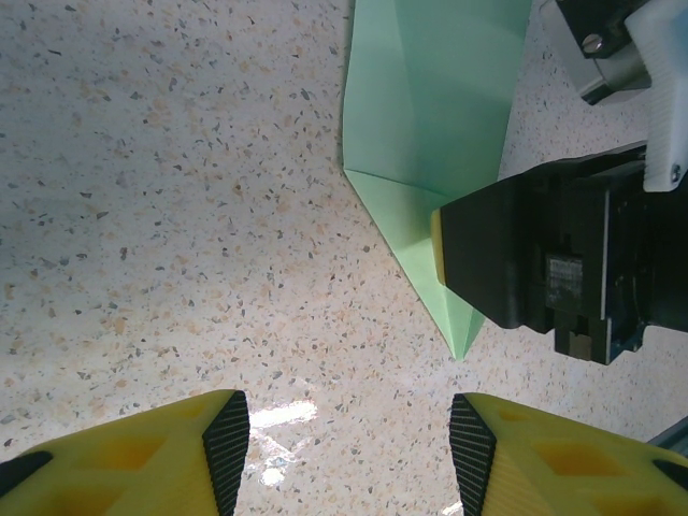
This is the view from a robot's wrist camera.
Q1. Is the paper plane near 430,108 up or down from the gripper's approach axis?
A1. up

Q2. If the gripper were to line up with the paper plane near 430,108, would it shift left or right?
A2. right

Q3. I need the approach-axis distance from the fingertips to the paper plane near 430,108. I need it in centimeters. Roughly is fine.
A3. 17

